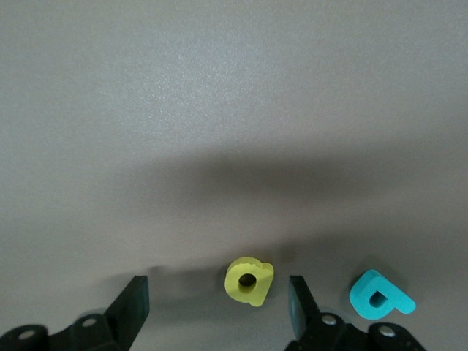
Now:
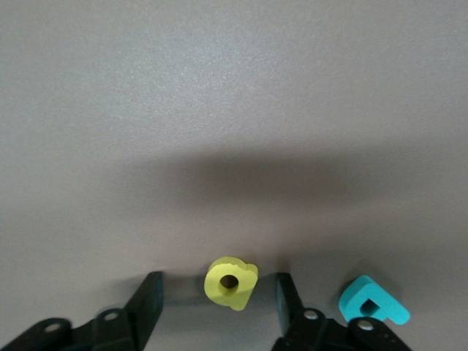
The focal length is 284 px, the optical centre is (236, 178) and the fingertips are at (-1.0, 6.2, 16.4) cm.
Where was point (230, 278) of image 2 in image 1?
[248, 276]
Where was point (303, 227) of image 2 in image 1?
[312, 224]
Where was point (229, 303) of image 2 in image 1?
[249, 300]
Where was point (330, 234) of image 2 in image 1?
[338, 231]
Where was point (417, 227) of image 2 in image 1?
[419, 223]
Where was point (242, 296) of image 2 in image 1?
[260, 293]
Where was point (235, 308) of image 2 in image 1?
[254, 305]
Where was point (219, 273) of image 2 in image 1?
[238, 272]
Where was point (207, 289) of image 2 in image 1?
[227, 287]
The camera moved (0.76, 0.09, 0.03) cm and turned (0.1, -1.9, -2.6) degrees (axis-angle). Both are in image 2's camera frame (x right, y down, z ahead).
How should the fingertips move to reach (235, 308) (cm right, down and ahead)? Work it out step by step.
In image 1: (254, 305)
Lens distortion: too large to triangulate
Estimated depth ≈ 15.0 cm
Right of the camera = (x - centre x) · depth / focal length = (235 - 236) · 15.0 / 284 = -0.1 cm
Down from the camera = (y - centre y) · depth / focal length = (308 - 178) · 15.0 / 284 = 6.9 cm
Offset = (right, down, depth) - fingertips = (-0.1, 6.9, 15.0) - (-1.0, 6.2, 16.4) = (0.9, 0.7, -1.4) cm
Would the fingertips close on that exact spot? yes
